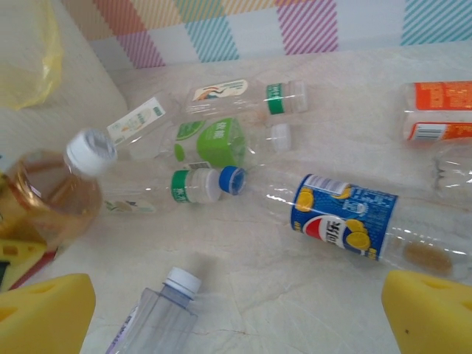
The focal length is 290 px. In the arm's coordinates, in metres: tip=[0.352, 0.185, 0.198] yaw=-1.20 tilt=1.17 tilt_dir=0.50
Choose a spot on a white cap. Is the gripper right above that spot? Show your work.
White cap: at (91, 151)
Going straight down, the gripper lands: below the picture
Error right in the picture ≈ -0.107 m
Error up in the picture ≈ 0.107 m
Picture right, in the arm's axes = (cos(yaw), sin(yaw)) = (cos(-1.20), sin(-1.20)) = (0.362, -0.932)
Picture up, in the arm's axes = (-sin(yaw), cos(yaw)) = (0.932, 0.362)
Move = error right × picture right + error up × picture up = -0.107 × (0.362, -0.932) + 0.107 × (0.932, 0.362) = (0.061, 0.138) m
New position = tip + move = (0.352, 0.185) + (0.061, 0.138) = (0.413, 0.323) m
Distance to move = √(0.061² + 0.138²) = 0.151 m
Lined up (within 0.02 m)? 0.151 ≥ 0.02, so no
